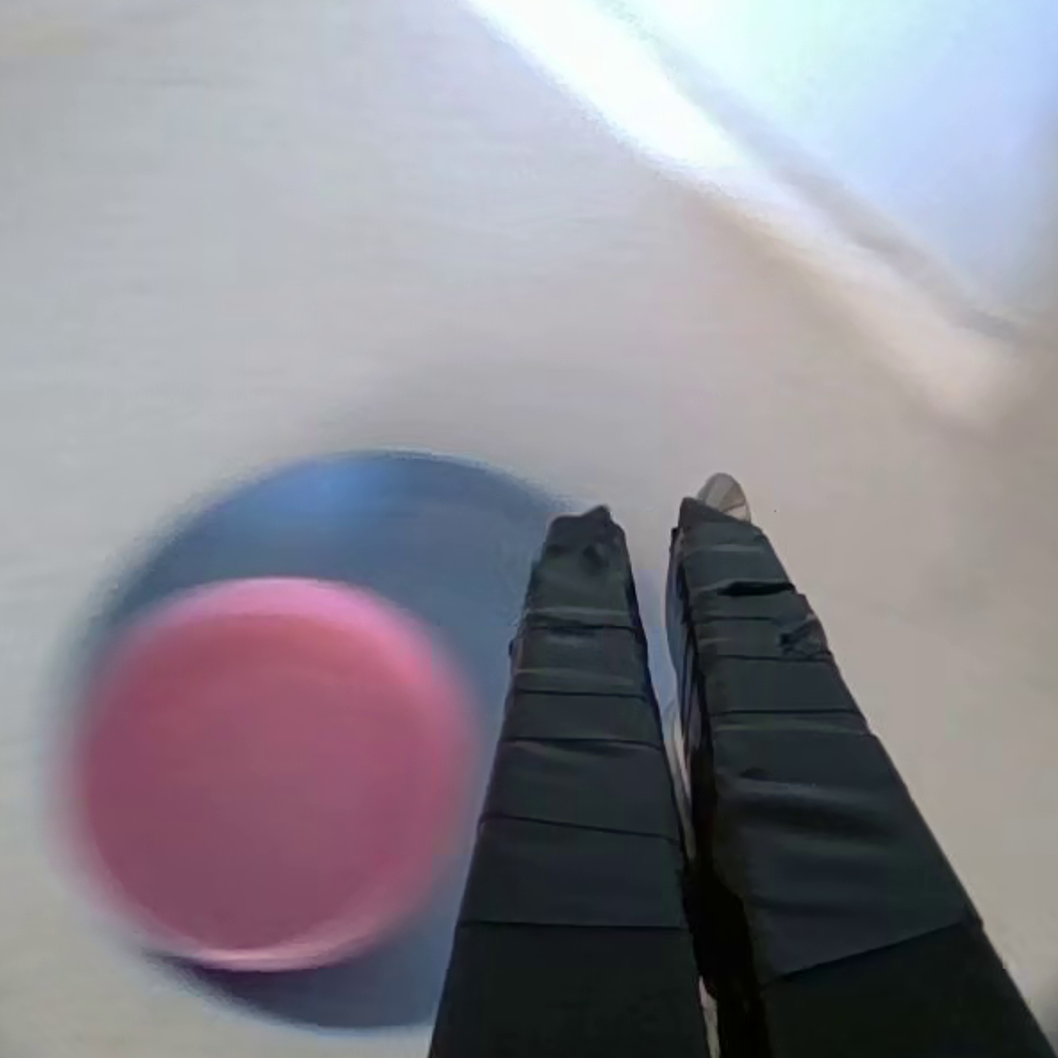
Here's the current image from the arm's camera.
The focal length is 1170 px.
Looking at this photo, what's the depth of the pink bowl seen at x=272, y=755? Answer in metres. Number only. 0.366
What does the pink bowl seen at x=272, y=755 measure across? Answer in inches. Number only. 4.6
